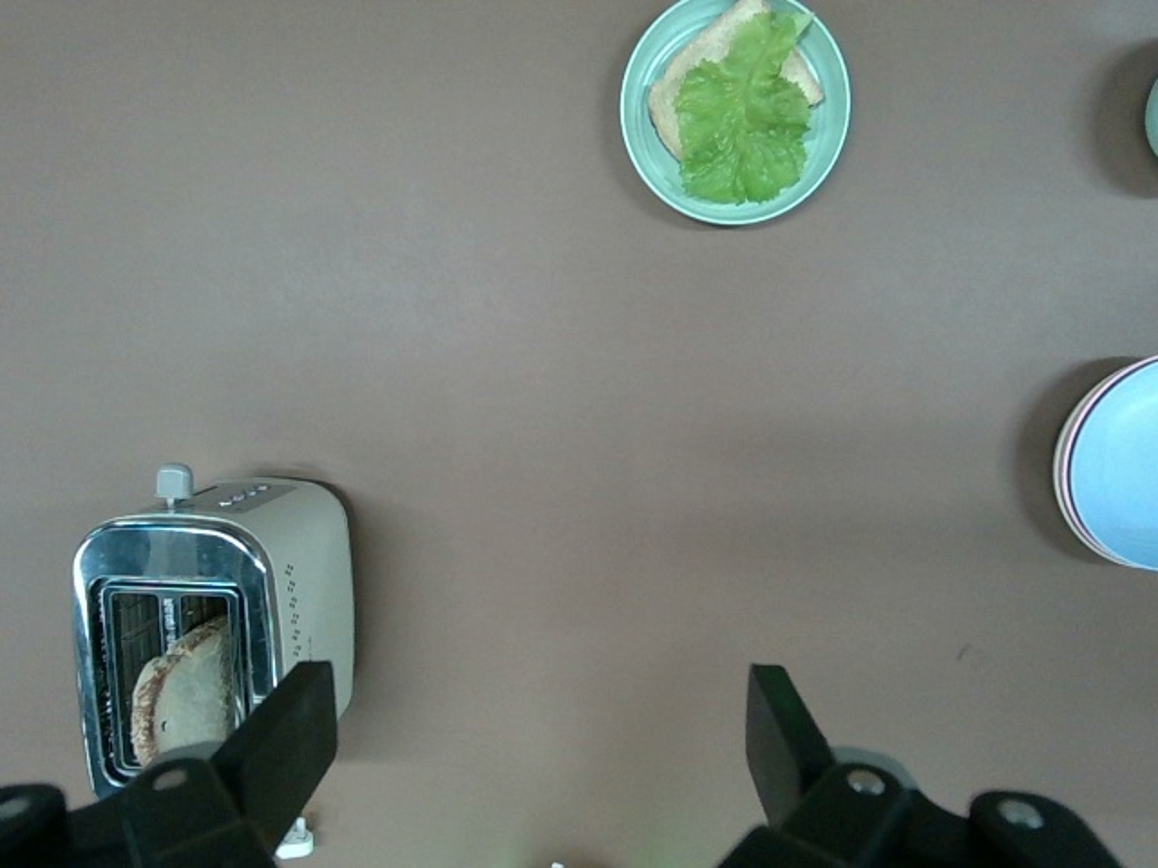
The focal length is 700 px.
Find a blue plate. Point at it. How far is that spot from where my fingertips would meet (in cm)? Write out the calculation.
Where the fingertips would meet: at (540, 706), depth: about 16.4 cm
Blue plate: at (1126, 467), depth: about 64.7 cm
Forward = object depth - fingertip depth = 64.7 - 16.4 = 48.3 cm
Right of the fingertips: about 51.5 cm
Down from the fingertips: about -3.8 cm
Straight-line distance = sqrt(forward^2 + right^2 + down^2) = sqrt(48.3^2 + 51.5^2 + (-3.8)^2) = 70.7 cm
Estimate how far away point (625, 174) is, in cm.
63.8
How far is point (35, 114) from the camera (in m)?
0.643
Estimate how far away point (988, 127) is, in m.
0.626
